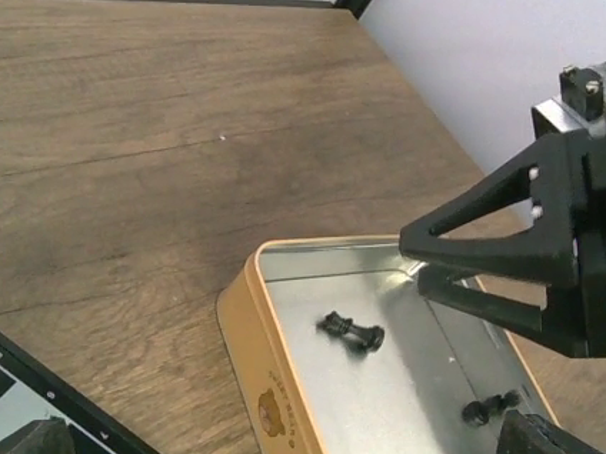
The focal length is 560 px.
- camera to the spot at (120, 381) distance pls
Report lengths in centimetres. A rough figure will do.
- 30 centimetres.
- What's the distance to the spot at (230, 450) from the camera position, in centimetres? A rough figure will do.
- 30 centimetres.
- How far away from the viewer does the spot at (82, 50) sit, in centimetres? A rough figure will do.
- 44 centimetres.
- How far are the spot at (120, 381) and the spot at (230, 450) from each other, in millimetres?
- 71 millimetres.
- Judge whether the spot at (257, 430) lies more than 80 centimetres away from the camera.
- No.
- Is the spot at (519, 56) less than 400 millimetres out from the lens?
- No.
